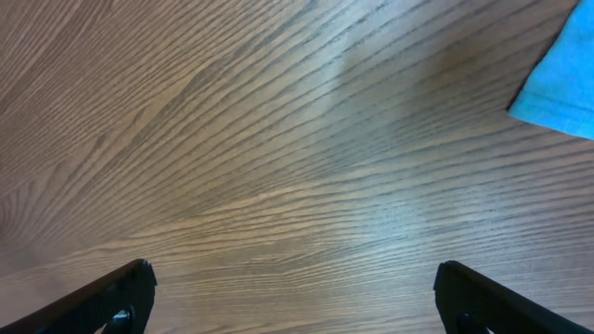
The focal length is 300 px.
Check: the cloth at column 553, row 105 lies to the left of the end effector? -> No.
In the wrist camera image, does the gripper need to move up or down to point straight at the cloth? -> Up.
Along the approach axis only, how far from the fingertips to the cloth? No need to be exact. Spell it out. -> Eleven centimetres.
